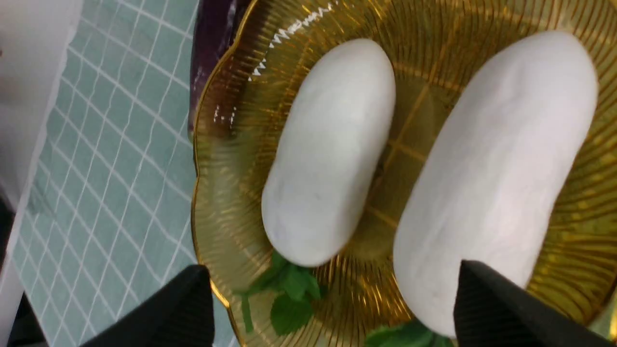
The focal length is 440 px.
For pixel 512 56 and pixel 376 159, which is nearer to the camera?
pixel 512 56

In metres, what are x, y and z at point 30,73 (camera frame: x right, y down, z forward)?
(-0.383, -0.143, 0.585)

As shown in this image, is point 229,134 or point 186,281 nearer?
point 186,281

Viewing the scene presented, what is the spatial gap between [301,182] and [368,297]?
79 millimetres

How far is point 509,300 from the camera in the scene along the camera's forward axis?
0.091 m

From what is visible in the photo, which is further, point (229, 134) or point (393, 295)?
point (229, 134)

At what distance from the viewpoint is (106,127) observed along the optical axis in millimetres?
460

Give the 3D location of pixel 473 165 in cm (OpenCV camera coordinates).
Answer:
(5.6, -0.6, 15.9)

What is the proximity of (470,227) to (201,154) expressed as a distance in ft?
0.624

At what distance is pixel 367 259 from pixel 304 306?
4.5cm

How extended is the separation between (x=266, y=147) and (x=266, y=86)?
4.1 centimetres

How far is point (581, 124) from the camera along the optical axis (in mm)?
151

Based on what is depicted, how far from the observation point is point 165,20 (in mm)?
406

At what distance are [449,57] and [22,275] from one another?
0.606 m

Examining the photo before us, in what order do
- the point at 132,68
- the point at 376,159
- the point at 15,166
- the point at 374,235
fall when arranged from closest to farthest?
1. the point at 376,159
2. the point at 374,235
3. the point at 132,68
4. the point at 15,166

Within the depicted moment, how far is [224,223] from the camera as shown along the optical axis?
0.288 metres

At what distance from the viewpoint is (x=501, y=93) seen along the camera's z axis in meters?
0.158

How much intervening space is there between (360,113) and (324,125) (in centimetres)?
1.8

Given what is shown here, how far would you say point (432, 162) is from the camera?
6.89 inches

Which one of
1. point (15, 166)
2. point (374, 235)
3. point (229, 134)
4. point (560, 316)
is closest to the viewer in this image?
point (560, 316)

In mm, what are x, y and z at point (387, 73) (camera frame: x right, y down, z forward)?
(33, -52, 209)

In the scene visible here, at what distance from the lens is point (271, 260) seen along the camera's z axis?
0.279 metres

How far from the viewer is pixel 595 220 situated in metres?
0.167
